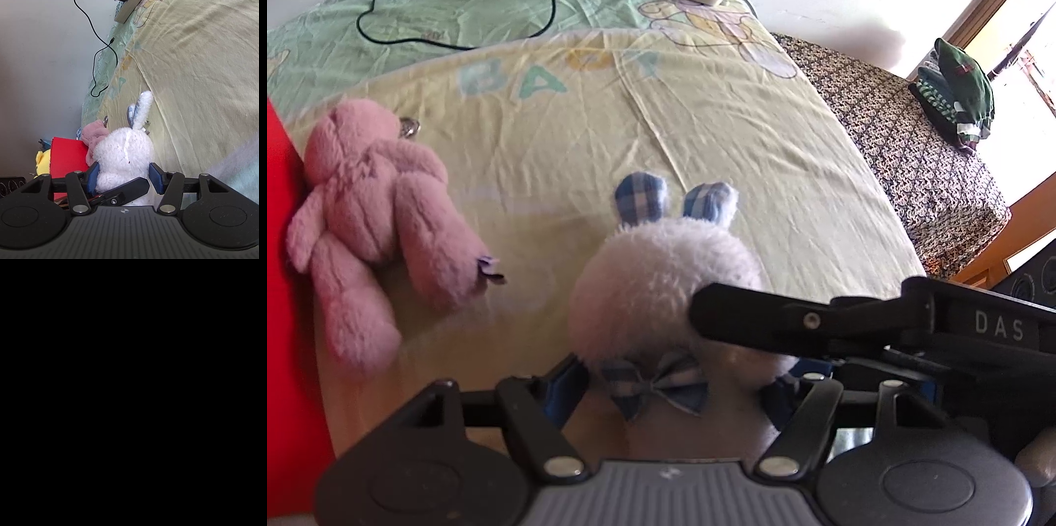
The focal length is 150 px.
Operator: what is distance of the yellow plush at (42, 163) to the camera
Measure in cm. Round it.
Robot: Looks like 30 centimeters.
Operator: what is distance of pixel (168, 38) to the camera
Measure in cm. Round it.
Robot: Looks like 17 centimeters.
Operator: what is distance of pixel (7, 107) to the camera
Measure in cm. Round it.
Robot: Looks like 70 centimeters.
